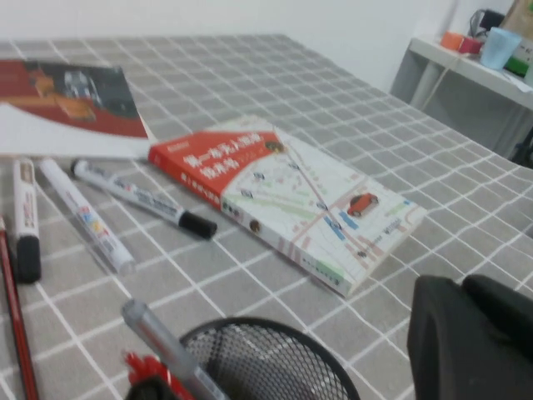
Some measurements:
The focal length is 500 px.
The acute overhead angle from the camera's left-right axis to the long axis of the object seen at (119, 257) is 49°.
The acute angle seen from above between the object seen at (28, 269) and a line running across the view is 67°.
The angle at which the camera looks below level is 32°.
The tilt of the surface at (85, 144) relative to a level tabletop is 1°.
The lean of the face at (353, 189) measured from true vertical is 89°.
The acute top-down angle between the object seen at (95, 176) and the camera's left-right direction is 22°.
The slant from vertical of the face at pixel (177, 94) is 90°.
